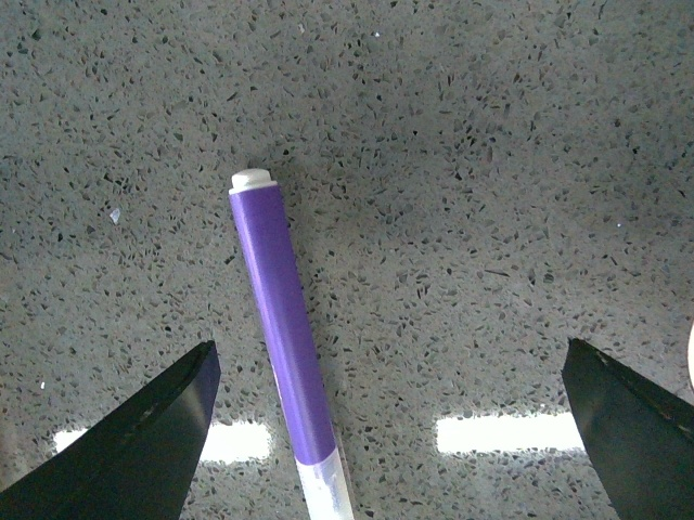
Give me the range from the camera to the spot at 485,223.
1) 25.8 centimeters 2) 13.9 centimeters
2
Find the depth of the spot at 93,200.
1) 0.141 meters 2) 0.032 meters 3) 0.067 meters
1
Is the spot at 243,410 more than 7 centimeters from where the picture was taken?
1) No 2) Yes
2
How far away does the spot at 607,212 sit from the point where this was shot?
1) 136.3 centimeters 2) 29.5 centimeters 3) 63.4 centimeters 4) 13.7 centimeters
4
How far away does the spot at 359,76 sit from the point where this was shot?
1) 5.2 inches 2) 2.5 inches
1
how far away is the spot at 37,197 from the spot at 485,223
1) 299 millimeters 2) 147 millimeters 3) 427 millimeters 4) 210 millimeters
2
